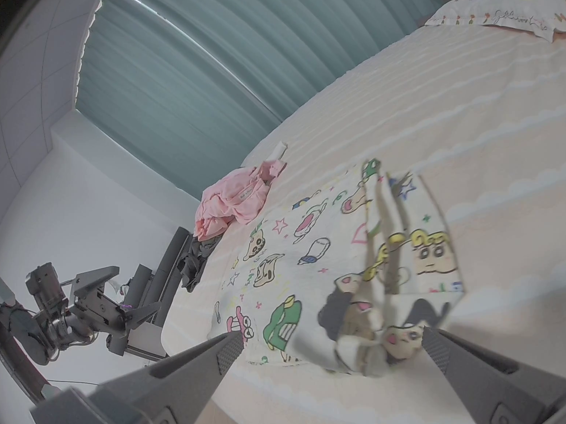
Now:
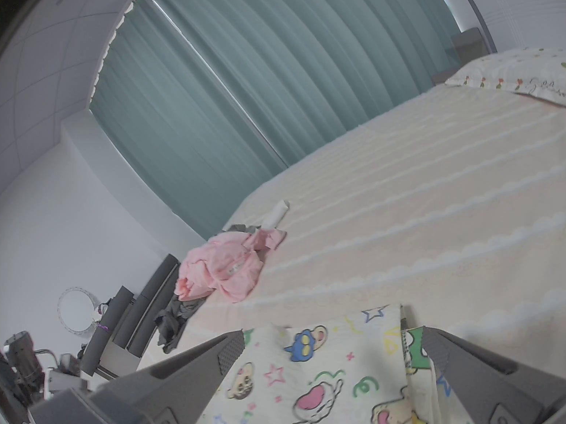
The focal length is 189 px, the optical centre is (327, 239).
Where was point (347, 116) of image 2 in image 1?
[336, 66]
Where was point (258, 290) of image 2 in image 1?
[266, 206]
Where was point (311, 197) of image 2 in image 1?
[305, 133]
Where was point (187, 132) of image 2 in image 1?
[180, 105]
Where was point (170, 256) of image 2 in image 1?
[181, 228]
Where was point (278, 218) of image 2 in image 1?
[279, 155]
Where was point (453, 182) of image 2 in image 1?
[416, 91]
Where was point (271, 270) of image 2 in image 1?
[275, 189]
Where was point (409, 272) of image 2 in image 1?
[379, 147]
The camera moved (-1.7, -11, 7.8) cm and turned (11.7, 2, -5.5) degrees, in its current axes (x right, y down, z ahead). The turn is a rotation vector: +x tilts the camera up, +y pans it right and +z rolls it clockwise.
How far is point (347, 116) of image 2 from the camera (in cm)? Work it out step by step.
Match in image 1: (336, 66)
Lens distortion: too large to triangulate
Depth ≈ 119.7 cm
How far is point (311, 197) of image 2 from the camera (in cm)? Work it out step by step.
Match in image 1: (305, 133)
Lens distortion: too large to triangulate
Depth ≈ 56.2 cm
